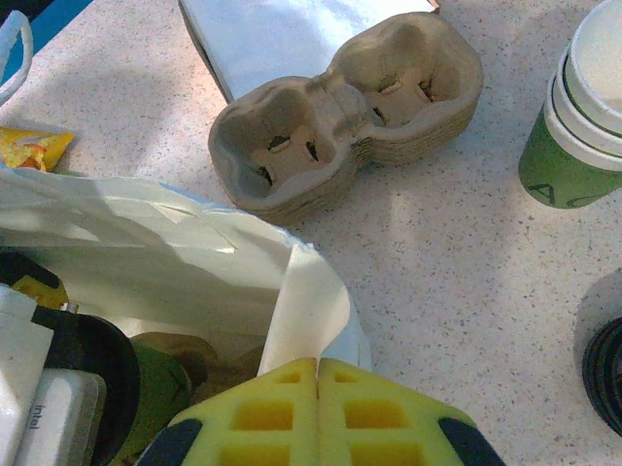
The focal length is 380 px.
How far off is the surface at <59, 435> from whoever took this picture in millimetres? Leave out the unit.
92
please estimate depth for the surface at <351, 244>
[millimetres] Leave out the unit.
339
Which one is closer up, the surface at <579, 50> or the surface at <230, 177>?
surface at <579, 50>
